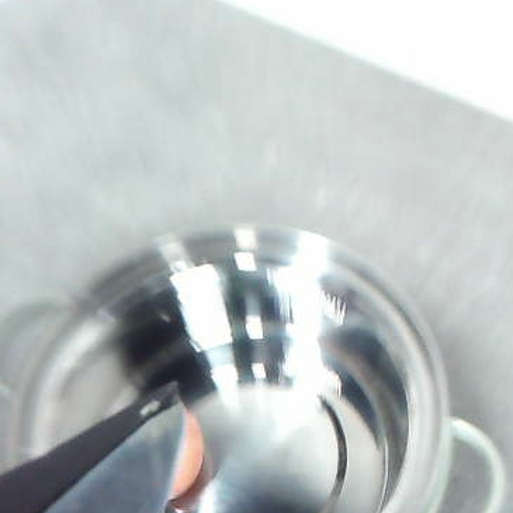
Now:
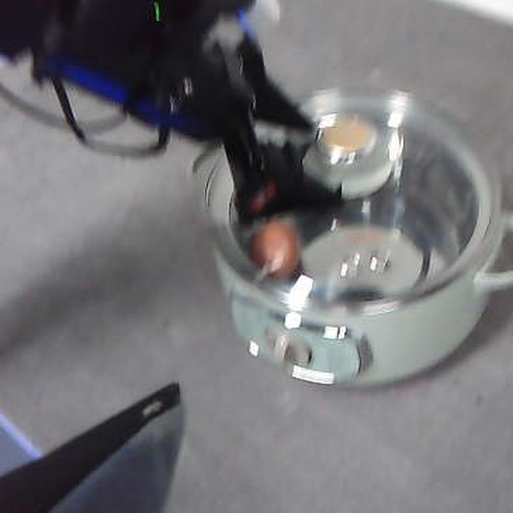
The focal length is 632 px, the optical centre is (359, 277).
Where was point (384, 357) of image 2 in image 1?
out of view
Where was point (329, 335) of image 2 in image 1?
out of view
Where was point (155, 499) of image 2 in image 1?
on the gripper
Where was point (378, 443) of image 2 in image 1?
out of view
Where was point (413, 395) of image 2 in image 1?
out of view
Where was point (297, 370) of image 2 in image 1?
out of view
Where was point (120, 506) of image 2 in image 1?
on the gripper
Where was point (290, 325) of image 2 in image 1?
out of view
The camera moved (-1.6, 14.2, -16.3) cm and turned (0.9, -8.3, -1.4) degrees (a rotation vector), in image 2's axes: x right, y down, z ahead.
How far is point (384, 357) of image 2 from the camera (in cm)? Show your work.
Same point in image 1: out of view, so can't triangulate
Estimated depth ≈ 49.4 cm
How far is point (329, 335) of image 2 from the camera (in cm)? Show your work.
Same point in image 1: out of view, so can't triangulate
Estimated depth ≈ 46.0 cm
